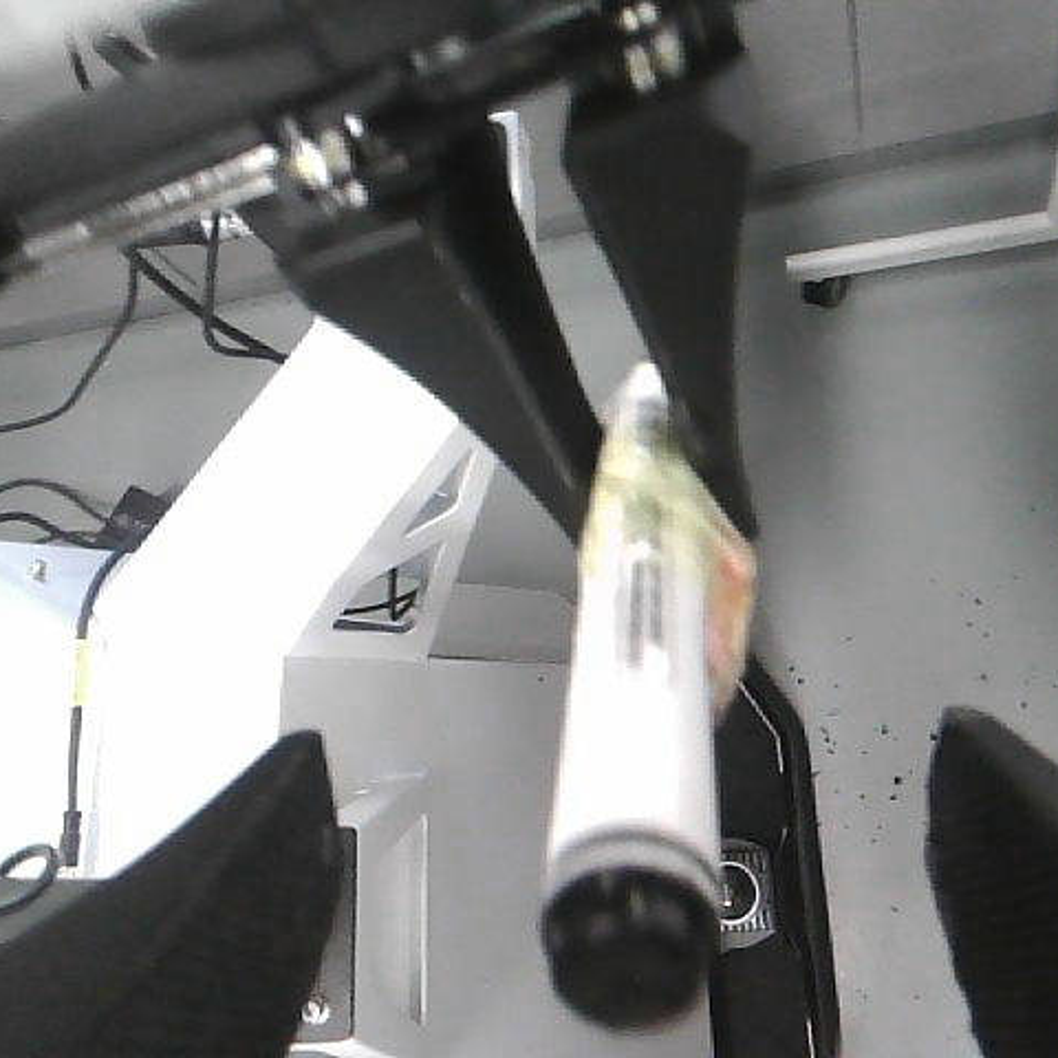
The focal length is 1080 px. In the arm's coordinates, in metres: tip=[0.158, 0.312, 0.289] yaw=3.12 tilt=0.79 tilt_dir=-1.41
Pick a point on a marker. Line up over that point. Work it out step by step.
Marker: pixel (640, 726)
Going straight down, the gripper lands at: (641, 798)
Gap right in the picture ~ 0.005 m
Gap up in the picture ~ 0.002 m
Picture right, in the arm's axes = (cos(yaw), sin(yaw)) = (cos(3.12), sin(3.12)) = (-1.000, 0.022)
Picture up, in the arm's axes = (-sin(yaw), cos(yaw)) = (-0.022, -1.000)
Move = gap right * picture right + gap up * picture up = 0.005 * (-1.000, 0.022) + 0.002 * (-0.022, -1.000) = (-0.005, -0.002) m
Goal = tip + move = (0.158, 0.312) + (-0.005, -0.002) = (0.153, 0.310) m
Distance to move = sqrt((-0.005)**2 + (-0.002)**2) = 0.005 m
Lined up already (within 0.02 m)? 0.005 < 0.02, so yes
